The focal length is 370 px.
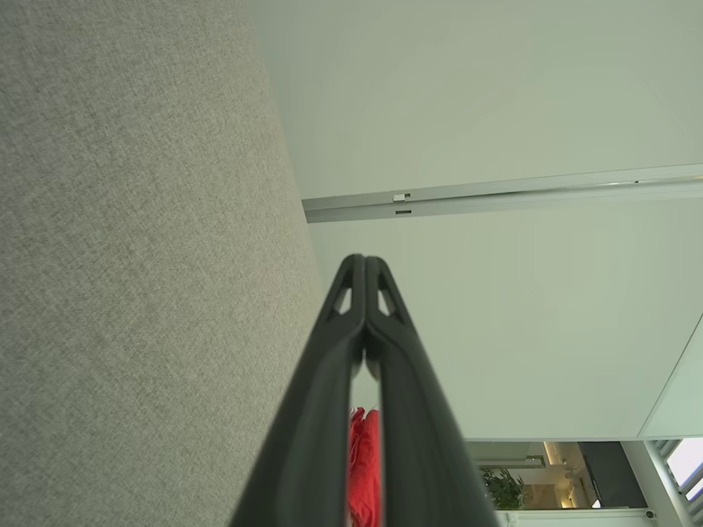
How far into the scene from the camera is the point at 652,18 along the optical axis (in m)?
0.49

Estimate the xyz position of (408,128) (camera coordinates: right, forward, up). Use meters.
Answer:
(0.104, 0.655, 0.244)

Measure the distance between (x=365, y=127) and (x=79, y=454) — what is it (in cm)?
62.8

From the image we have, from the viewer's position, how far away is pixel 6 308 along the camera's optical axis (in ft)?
0.38

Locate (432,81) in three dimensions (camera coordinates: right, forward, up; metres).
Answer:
(0.134, 0.593, 0.300)

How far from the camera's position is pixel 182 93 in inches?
8.00

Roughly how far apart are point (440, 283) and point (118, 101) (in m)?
0.76

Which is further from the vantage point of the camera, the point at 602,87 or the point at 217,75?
the point at 602,87

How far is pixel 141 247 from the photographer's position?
17.1 cm

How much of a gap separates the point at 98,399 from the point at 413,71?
1.990 ft

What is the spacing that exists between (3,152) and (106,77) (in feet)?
0.20

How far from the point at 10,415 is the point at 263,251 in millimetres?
194

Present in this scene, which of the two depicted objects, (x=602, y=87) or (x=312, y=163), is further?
(x=312, y=163)

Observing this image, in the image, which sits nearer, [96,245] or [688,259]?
[96,245]

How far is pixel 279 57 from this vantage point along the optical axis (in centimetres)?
59.3

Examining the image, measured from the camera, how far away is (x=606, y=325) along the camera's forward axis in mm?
870

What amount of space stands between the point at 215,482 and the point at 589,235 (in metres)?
0.79

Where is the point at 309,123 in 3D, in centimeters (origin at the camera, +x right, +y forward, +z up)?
(-7.8, 67.3, 26.1)

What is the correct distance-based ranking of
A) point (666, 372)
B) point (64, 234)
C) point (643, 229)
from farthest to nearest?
point (666, 372)
point (643, 229)
point (64, 234)

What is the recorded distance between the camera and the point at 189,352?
203mm

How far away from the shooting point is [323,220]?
0.77m

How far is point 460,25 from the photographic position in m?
0.53

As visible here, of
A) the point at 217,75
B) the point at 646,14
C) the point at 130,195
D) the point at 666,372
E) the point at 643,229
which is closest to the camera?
the point at 130,195
